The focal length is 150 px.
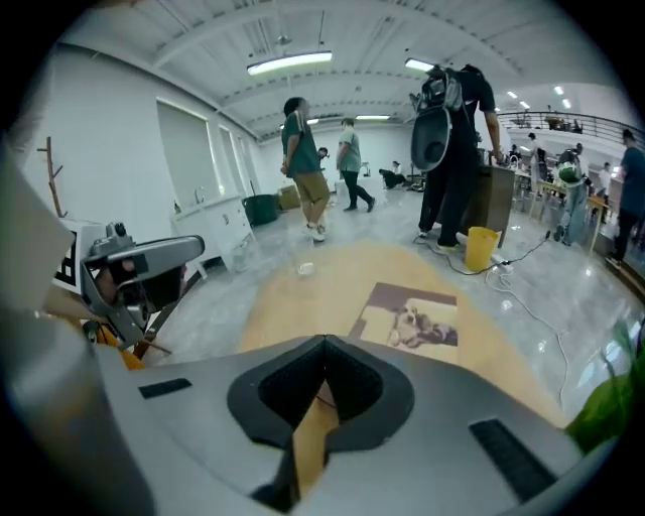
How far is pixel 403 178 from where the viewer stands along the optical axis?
4978 mm

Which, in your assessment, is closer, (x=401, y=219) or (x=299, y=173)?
(x=299, y=173)

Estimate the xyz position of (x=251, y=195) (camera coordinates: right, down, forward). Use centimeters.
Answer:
(-202.5, -171.4, 375.4)

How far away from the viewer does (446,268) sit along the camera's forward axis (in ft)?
3.268

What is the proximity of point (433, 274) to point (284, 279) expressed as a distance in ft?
1.355

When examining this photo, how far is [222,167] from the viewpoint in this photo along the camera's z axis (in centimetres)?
249.4

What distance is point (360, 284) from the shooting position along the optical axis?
1.211ft

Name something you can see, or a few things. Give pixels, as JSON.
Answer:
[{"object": "book", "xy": [414, 318]}]

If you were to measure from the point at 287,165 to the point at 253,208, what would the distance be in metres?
2.015

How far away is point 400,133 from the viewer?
4.366 m

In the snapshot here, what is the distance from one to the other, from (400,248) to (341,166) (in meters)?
2.258

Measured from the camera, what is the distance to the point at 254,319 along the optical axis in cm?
32.1

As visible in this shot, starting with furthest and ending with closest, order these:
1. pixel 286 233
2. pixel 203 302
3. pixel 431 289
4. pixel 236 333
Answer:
1. pixel 286 233
2. pixel 203 302
3. pixel 236 333
4. pixel 431 289

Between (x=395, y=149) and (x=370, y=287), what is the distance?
6.393m

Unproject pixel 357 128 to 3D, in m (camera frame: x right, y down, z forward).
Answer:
(1.095, -4.476, 4.289)

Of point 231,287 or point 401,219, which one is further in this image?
point 401,219

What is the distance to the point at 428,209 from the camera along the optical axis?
4.124 feet

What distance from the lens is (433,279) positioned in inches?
12.80
